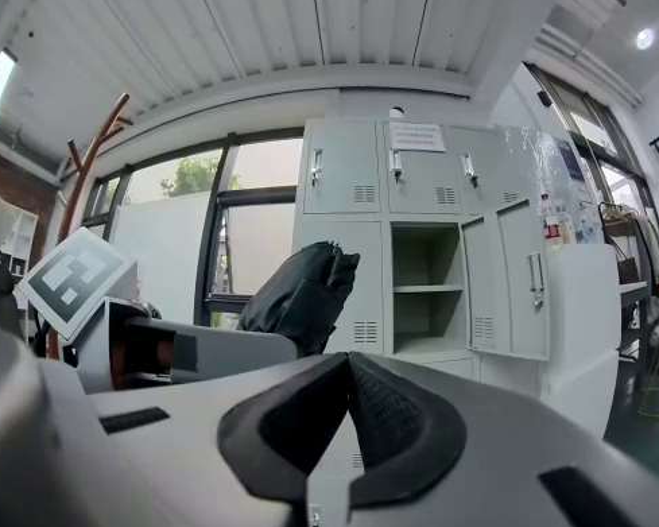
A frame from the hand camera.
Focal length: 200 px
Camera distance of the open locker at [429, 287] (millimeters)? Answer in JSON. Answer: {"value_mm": 634}
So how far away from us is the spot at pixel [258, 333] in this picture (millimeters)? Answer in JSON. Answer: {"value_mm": 126}
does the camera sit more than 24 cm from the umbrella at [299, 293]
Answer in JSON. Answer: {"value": false}
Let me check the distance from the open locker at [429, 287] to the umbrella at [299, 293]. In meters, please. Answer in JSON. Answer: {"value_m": 0.596}
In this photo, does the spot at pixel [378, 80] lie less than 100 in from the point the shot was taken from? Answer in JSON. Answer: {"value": true}
